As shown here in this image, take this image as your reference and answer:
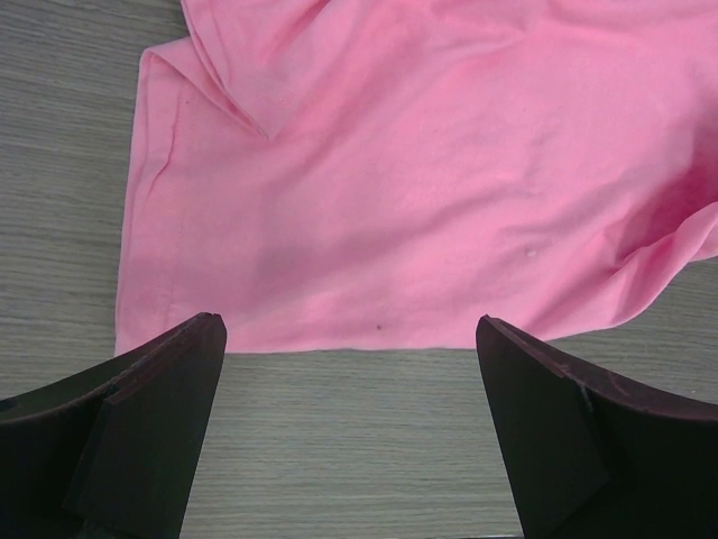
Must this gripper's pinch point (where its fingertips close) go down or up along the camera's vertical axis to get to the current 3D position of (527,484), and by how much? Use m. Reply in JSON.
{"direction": "down", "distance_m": 0.034}

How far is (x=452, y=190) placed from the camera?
0.246 metres

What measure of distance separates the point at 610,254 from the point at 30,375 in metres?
0.328

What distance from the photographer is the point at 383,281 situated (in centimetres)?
24.3

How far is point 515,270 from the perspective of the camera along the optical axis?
0.258 meters

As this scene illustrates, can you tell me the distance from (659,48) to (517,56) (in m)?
0.099

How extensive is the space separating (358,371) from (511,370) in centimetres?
14.2

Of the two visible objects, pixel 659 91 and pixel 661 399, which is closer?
pixel 661 399

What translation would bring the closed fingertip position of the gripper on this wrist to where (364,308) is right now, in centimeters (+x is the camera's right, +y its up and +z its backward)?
(0.6, -0.2, -9.3)

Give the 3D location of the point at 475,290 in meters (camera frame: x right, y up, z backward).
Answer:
(0.066, -0.011, -0.255)

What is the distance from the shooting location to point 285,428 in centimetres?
24.4

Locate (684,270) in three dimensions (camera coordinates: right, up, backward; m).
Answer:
(0.220, 0.001, -0.295)

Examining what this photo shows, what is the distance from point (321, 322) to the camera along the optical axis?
238 mm

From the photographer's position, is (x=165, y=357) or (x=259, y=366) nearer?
(x=165, y=357)

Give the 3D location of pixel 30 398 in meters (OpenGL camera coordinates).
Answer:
(-0.059, -0.022, -0.078)

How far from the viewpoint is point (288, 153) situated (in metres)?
0.225

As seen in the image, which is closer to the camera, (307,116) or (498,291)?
(307,116)

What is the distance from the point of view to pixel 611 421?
7.2 cm

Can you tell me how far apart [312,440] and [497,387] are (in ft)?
0.497

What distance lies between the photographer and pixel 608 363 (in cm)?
28.9

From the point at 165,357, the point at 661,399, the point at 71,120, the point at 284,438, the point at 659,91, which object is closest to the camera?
the point at 661,399

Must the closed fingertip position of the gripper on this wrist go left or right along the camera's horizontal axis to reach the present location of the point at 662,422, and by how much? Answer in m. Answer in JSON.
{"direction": "right", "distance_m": 0.045}

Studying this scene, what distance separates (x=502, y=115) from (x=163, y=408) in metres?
0.227

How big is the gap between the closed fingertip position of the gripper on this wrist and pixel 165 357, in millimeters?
63

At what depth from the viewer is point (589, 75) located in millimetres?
257

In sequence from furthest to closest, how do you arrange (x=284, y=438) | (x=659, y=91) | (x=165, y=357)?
(x=659, y=91) > (x=284, y=438) > (x=165, y=357)

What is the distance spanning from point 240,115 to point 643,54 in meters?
0.242
